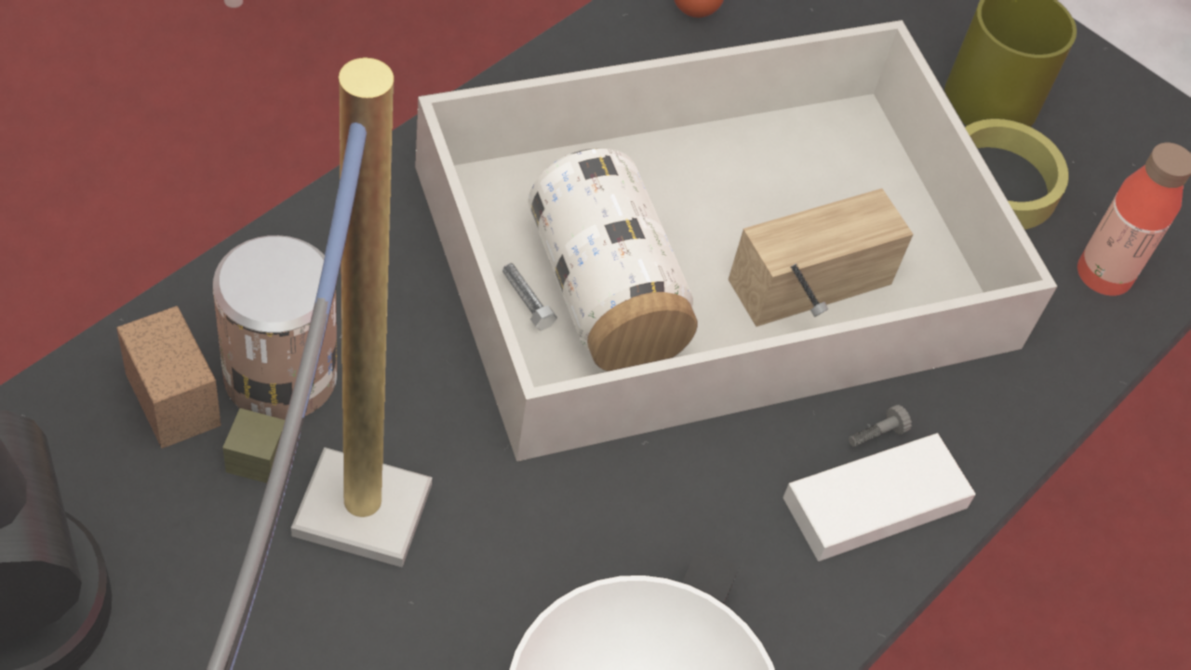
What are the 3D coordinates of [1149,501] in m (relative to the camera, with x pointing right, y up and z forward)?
(0.743, -0.223, 2.239)

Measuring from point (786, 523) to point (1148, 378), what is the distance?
1.425m

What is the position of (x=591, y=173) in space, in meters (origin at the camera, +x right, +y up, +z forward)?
(-0.003, 0.110, 1.139)

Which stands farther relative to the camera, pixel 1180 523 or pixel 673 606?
pixel 1180 523

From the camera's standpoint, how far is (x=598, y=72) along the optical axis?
1.207 m

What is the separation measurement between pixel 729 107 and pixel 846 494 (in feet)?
1.132

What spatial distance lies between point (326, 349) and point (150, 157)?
142.4 centimetres

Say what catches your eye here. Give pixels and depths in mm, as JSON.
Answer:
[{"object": "box", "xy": [877, 496], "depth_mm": 1092}, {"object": "cube", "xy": [252, 445], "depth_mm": 1047}]

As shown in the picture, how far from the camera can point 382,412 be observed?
0.961 meters

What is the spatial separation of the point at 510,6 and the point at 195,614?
1.768m

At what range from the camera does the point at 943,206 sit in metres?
1.256

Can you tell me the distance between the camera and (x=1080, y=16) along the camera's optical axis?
2.433 meters

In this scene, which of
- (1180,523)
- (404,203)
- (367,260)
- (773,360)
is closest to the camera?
(367,260)

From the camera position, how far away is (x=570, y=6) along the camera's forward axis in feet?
8.702

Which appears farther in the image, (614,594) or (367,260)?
(614,594)

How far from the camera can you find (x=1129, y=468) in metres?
2.266

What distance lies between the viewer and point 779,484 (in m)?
1.112

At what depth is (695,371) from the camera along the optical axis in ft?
3.535
